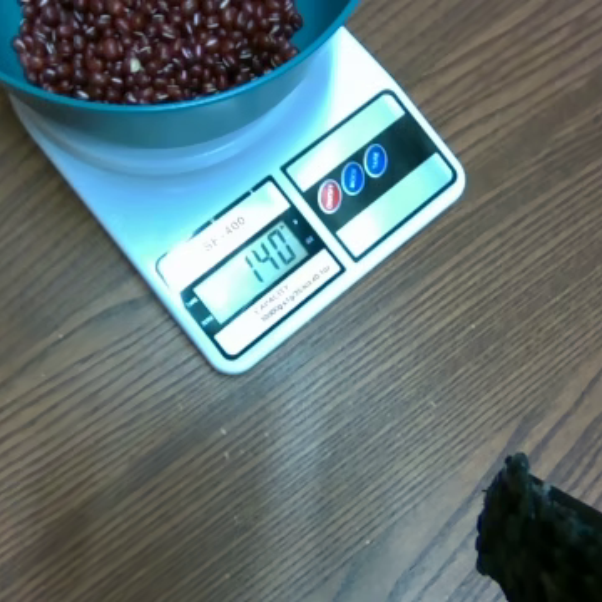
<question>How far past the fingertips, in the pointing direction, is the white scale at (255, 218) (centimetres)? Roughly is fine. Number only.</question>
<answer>17</answer>
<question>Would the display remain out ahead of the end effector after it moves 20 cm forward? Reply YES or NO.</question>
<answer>NO</answer>
